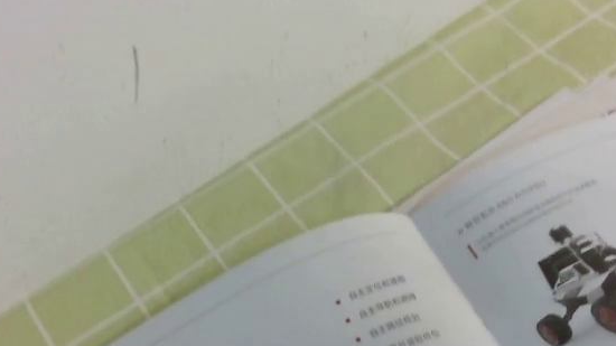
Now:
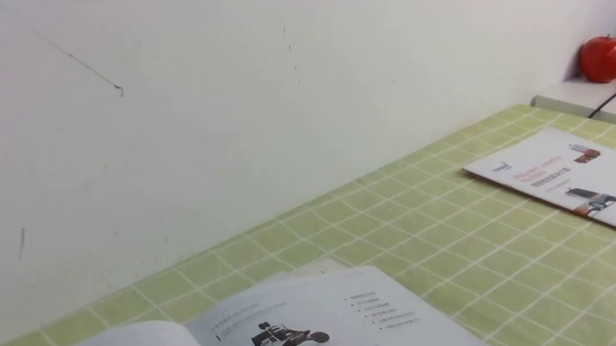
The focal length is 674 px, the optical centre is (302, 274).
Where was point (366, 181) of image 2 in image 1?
out of view
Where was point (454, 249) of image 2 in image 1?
out of view
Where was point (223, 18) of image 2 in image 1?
out of view
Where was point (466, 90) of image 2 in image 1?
out of view
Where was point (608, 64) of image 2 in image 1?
out of view
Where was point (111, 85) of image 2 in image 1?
out of view
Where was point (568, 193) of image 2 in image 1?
out of view
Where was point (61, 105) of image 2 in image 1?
out of view
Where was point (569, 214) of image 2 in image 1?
out of view
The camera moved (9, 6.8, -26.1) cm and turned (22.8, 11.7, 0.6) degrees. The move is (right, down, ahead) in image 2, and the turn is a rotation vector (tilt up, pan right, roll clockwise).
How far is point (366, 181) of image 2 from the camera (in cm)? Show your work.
Same point in image 1: out of view, so can't triangulate
Depth by eye ≈ 88.7 cm
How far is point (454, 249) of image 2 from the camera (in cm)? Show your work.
Same point in image 1: out of view, so can't triangulate
Depth by eye ≈ 74.2 cm
